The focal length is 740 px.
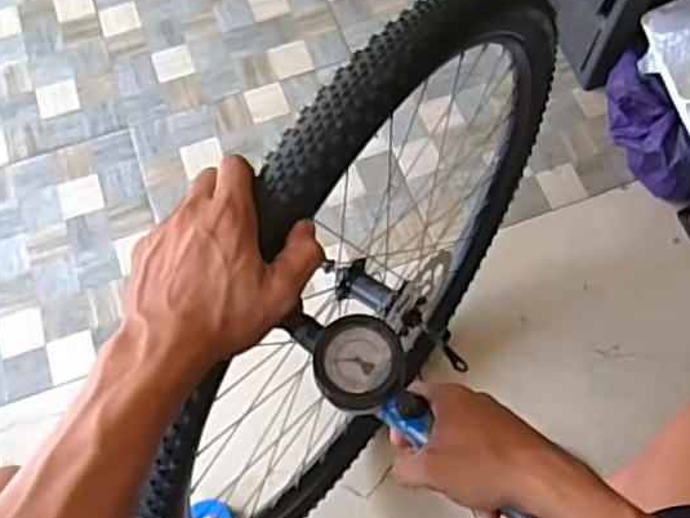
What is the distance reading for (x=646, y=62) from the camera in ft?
3.294

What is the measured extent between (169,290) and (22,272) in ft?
2.836

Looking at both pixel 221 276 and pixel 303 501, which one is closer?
pixel 221 276

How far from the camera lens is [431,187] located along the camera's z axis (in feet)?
4.082

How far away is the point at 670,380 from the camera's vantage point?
3.499 ft

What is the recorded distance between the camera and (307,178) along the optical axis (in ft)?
1.534

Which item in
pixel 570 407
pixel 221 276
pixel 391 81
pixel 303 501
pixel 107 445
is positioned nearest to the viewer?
pixel 107 445

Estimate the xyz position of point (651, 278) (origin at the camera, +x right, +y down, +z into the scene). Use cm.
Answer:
(47.5, 3.1, 112.0)

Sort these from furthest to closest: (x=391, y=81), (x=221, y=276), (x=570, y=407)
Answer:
(x=570, y=407) > (x=391, y=81) > (x=221, y=276)

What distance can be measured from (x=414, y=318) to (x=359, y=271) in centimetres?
7.8

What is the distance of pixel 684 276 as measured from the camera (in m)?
1.110

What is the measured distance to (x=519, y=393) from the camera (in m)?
1.061

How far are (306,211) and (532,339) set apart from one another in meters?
0.716

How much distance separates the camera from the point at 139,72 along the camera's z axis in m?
1.338

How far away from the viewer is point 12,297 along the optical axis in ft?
3.881

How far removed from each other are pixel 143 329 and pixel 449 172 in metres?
0.895

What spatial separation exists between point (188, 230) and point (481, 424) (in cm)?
22.5

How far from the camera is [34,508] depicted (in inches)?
14.03

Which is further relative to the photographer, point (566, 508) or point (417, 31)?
point (417, 31)

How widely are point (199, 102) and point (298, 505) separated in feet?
2.367

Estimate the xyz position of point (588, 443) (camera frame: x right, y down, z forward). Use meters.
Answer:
(0.345, 0.262, 1.034)

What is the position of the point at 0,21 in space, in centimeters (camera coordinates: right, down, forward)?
(-62.2, -43.2, 140.2)

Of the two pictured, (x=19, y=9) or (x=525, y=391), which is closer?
(x=525, y=391)
